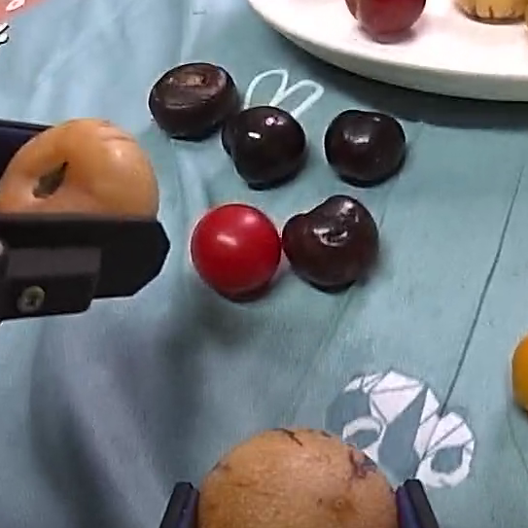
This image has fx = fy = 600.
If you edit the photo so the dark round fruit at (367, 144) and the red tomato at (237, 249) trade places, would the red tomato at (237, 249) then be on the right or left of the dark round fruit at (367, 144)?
Right
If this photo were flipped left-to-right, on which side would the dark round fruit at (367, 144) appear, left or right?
Left
